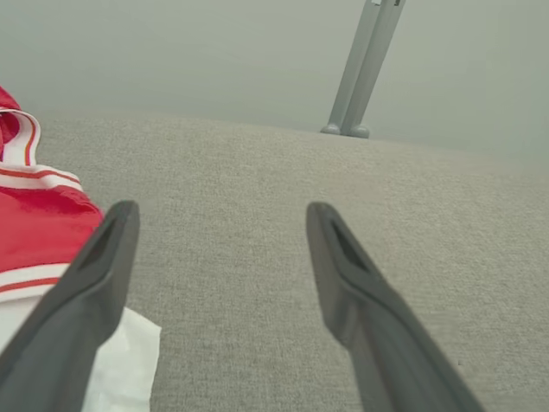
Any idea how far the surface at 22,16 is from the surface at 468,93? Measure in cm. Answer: about 72.0 centimeters
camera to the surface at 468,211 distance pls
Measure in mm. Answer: about 373 millimeters
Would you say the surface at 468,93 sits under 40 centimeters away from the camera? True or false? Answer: false
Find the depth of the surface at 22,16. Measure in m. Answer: about 0.561 meters
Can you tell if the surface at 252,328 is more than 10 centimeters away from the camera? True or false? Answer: true
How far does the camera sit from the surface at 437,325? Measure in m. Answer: about 0.258 meters
